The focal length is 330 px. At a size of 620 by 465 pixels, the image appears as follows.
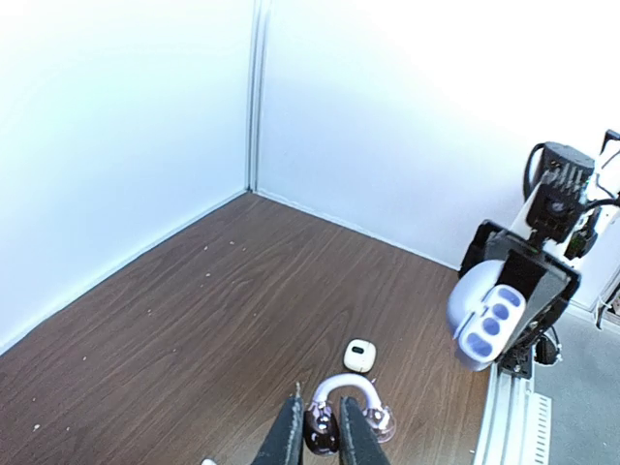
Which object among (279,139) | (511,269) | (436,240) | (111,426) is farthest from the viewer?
(279,139)

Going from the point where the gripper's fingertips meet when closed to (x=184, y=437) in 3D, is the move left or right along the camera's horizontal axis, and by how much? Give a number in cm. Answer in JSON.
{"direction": "left", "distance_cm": 17.2}

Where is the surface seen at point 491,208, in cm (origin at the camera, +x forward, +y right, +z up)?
(65.5, 38.6, 7.5)

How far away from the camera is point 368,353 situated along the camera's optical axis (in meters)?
0.47

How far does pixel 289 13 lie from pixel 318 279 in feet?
2.10

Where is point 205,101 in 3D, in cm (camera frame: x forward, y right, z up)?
(67.6, -26.0, 32.6)

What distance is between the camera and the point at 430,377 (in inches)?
18.30

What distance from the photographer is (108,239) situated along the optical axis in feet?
1.84

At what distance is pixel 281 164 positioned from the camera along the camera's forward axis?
34.92 inches

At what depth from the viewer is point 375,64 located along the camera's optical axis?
0.64 m

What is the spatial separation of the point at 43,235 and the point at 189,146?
37.8cm

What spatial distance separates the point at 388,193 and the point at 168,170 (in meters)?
0.52

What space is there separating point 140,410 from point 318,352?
280 millimetres

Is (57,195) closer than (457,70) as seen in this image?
Yes

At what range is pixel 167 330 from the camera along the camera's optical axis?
18.83 inches

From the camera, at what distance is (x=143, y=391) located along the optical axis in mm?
382

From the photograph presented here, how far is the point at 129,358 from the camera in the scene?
421 millimetres

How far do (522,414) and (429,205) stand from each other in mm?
492

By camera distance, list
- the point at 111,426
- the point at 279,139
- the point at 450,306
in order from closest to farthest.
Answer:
the point at 450,306, the point at 111,426, the point at 279,139

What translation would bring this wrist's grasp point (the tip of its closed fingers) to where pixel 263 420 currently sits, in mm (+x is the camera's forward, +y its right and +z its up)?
(289, -73, -181)

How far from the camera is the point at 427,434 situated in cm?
38.3

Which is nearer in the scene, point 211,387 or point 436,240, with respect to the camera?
point 211,387

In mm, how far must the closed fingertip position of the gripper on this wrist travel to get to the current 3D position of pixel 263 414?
353

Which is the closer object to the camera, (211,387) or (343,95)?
(211,387)

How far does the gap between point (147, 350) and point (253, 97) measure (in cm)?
66.7

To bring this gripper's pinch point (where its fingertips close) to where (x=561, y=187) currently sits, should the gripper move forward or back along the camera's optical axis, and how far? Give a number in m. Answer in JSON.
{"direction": "forward", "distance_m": 0.070}

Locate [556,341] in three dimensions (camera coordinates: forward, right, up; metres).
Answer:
(0.530, 0.492, -0.204)
